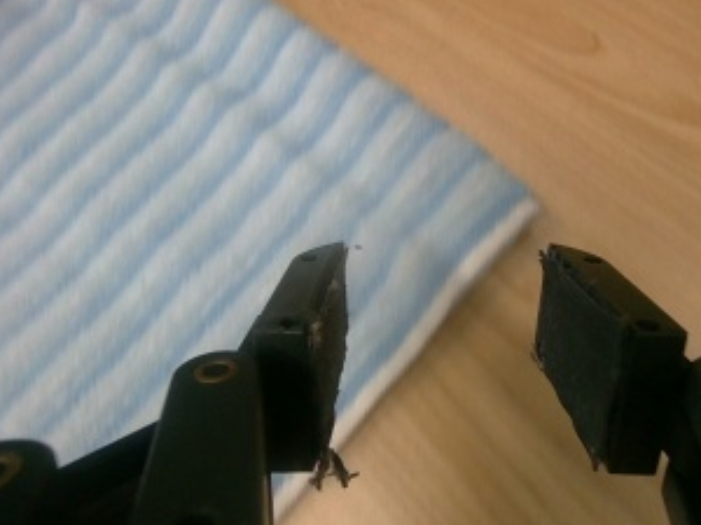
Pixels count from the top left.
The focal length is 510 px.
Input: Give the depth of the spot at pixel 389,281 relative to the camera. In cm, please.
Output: 18.5 cm
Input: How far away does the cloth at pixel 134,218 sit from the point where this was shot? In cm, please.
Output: 21.6 cm
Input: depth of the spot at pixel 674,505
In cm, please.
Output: 6.5 cm
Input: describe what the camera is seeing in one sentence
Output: A blue and white striped cloth lies on a light wood-grain surface, with the open black jaws of a gripper in front of it.
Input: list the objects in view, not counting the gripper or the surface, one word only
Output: towel
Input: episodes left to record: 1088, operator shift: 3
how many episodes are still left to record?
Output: 1088 episodes
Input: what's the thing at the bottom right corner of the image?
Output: It's one of the gripper's black jaws, with a worn dark pad on its inner face.
